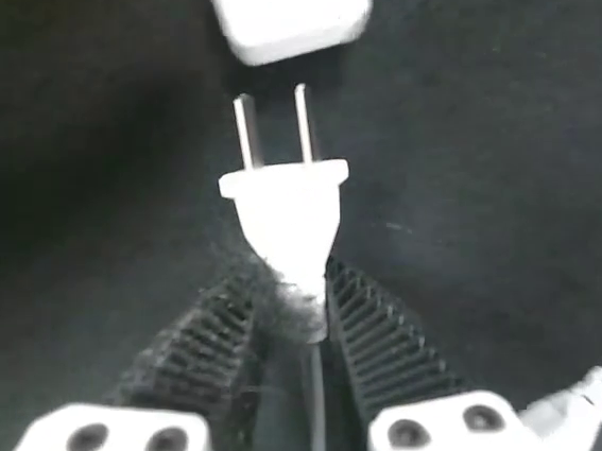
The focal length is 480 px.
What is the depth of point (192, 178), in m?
0.125
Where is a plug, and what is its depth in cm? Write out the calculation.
Position in the image: (287, 201)
Endpoints: (235, 203), (339, 217)
Apparent size = √((339 - 235)² + (217 - 203)²) = 105 px
Actual size ≈ 2.3 cm
Distance from the camera = focal length × actual size / apparent size = 480 × 2.3 / 105 = 10.5 cm
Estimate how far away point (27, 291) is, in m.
0.123
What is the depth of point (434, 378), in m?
0.085
